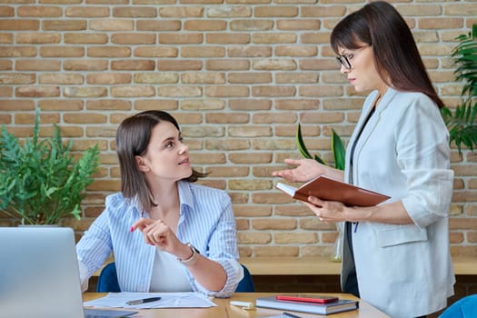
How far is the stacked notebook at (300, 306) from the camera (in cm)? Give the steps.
Endpoints: (255, 303), (356, 308)
Real size ≈ 31.0 cm
Size in the image = sqrt((356 - 255)^2 + (308 - 303)^2) = 101 px
Focal length ≈ 1140 px
Depth = focal length * real size / size in the image = 1140 * 31.0 / 101 = 349.9 cm
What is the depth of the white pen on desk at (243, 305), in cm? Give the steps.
Endpoints: (229, 303), (254, 306)
Real size ≈ 7.7 cm
Size in the image = sqrt((254 - 229)^2 + (306 - 303)^2) = 25 px
Depth = focal length * real size / size in the image = 1140 * 7.7 / 25 = 351.1 cm
